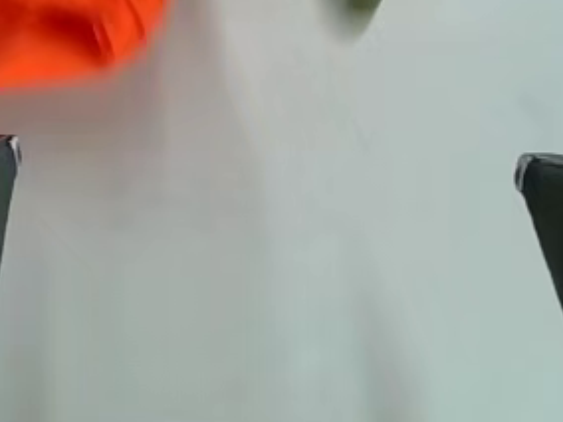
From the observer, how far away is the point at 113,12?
15.3 centimetres

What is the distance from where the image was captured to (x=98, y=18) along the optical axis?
15.2cm

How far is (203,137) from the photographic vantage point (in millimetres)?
184

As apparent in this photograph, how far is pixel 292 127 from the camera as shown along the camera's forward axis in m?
0.195

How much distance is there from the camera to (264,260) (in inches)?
6.96

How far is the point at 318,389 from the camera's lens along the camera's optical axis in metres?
0.169

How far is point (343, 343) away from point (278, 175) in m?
0.042

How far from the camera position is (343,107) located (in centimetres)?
20.3

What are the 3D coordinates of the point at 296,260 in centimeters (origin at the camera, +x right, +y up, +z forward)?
(0.3, -1.1, 18.0)

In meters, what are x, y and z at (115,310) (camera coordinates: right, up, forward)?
(-0.033, -0.019, 0.157)

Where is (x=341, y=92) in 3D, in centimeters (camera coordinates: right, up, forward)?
(1.5, 3.1, 20.5)

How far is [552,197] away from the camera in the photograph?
99 millimetres

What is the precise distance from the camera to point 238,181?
0.183 meters
